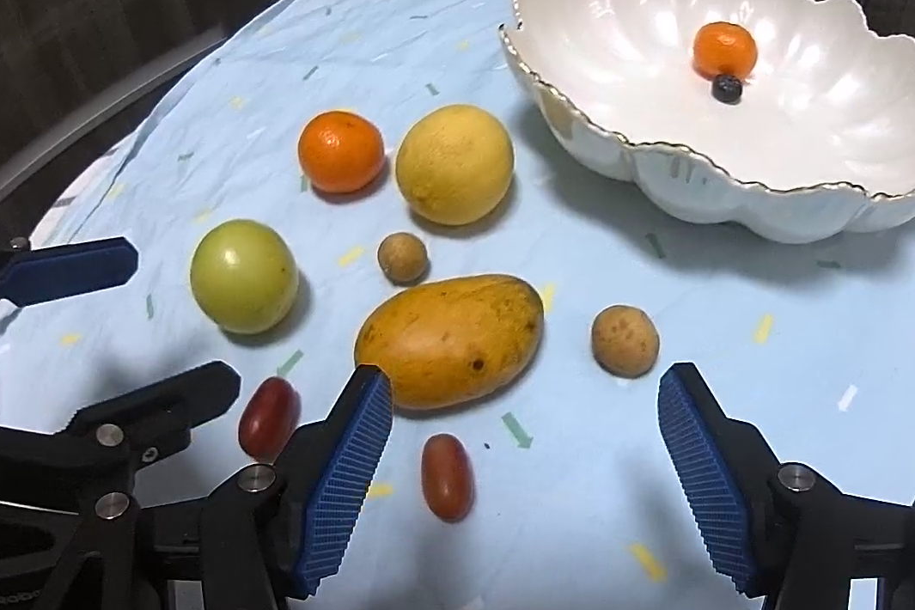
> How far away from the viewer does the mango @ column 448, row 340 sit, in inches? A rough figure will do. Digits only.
7
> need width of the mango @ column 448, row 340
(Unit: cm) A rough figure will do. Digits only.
5
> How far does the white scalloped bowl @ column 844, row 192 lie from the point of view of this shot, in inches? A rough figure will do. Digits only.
7
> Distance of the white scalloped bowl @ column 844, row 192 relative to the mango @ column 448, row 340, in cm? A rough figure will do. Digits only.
15
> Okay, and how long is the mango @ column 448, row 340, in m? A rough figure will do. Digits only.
0.07
